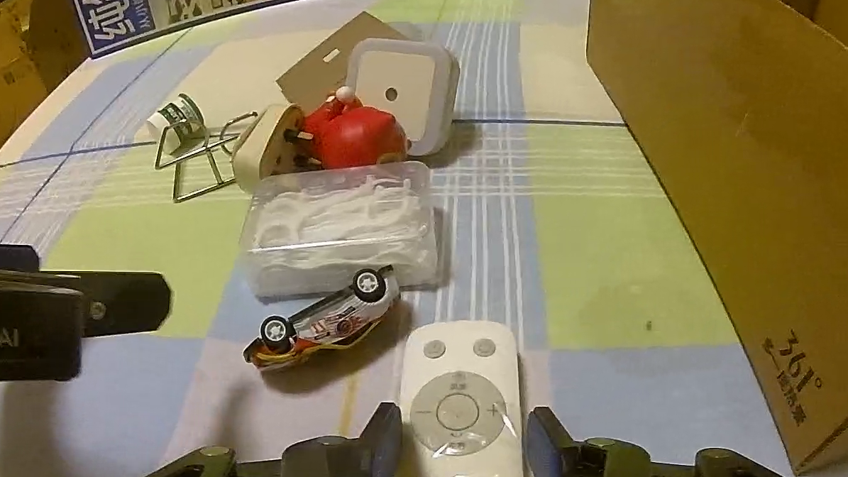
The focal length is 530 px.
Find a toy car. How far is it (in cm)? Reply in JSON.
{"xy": [343, 318], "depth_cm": 18.8}
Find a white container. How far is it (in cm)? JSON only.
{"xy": [311, 228], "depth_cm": 22.1}
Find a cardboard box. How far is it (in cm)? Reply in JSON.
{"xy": [836, 142], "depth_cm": 12.4}
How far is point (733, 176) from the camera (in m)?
0.193
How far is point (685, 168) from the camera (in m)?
0.237
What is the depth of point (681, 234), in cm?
24.9
